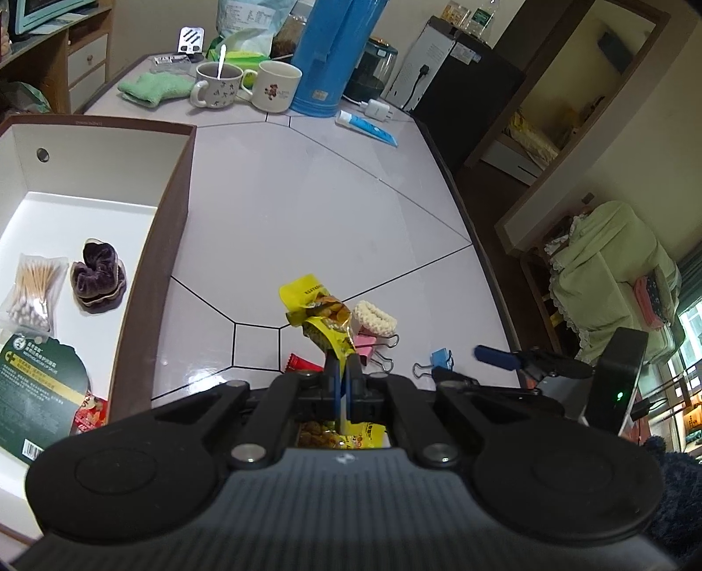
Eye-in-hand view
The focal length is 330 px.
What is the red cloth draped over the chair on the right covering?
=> The large cloth draped over the chair is light green, not red, and it covers most of the chair.
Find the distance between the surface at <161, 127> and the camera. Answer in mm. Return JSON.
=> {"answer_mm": 249}
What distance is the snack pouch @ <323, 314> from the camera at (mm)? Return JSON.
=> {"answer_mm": 158}
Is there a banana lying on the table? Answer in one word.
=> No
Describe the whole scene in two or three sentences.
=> A black gripper reaches over a pale table with dark lines, where a yellow packet and several binder clips are gathered near its jaws. A white-lined box with cotton swabs and a dark scrunchie sits on the left, while mugs and a tall blue container stand at the far end. A doorway and a chair draped in light green cloth are visible on the right.
